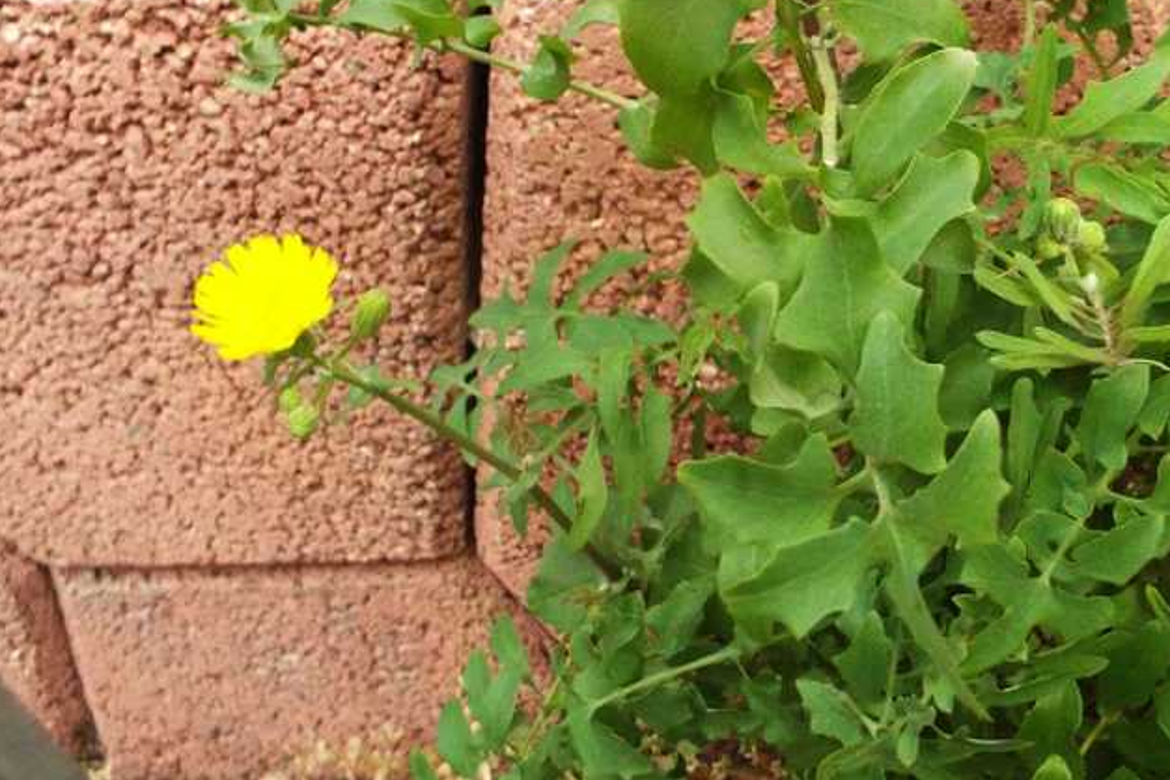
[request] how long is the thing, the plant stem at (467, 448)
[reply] Looks like 9.7 cm.
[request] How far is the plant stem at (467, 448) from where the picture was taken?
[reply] Close to 60.6 cm.
